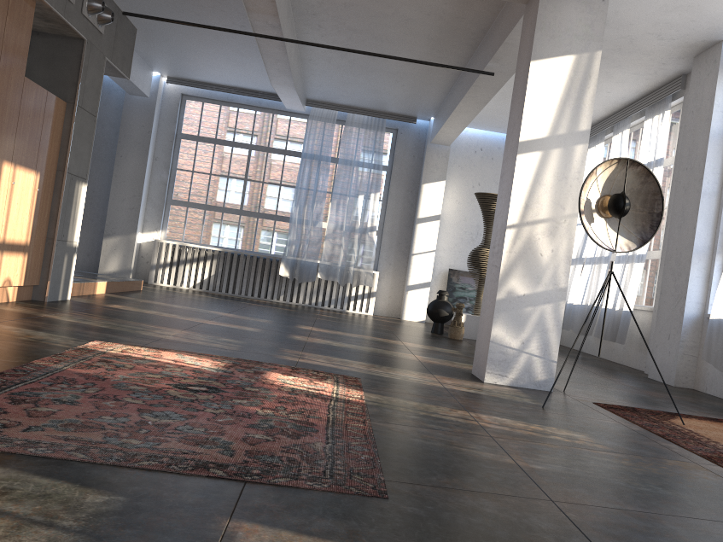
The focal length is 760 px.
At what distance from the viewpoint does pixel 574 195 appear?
622 centimetres

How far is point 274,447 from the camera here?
9.80 feet

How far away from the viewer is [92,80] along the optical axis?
27.1 ft

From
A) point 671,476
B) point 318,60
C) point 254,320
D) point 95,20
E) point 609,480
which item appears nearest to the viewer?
point 609,480

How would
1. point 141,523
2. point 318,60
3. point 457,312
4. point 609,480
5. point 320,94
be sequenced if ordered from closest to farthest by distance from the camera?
point 141,523 → point 609,480 → point 457,312 → point 318,60 → point 320,94

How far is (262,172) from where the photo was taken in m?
15.0

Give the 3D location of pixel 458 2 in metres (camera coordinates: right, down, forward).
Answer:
(1.11, -3.06, 8.57)

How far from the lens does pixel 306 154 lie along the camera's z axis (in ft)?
48.7

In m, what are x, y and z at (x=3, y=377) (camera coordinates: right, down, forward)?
(-1.67, 0.50, 3.63)

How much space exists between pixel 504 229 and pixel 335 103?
9100mm

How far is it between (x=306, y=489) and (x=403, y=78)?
1039cm

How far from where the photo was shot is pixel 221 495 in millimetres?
2318

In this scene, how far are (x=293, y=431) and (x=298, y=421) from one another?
231mm

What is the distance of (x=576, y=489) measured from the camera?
2978mm

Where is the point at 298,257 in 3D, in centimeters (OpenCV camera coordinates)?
(-119, -26, 1436)

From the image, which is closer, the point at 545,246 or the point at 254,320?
the point at 545,246

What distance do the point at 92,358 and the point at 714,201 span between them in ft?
22.6

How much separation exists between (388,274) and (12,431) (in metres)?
12.5

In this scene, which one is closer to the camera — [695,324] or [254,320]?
[695,324]

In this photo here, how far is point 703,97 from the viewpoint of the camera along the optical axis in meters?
8.66

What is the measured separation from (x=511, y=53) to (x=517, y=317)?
3684 mm

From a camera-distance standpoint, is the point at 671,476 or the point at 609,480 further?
the point at 671,476

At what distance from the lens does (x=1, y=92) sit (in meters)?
6.47
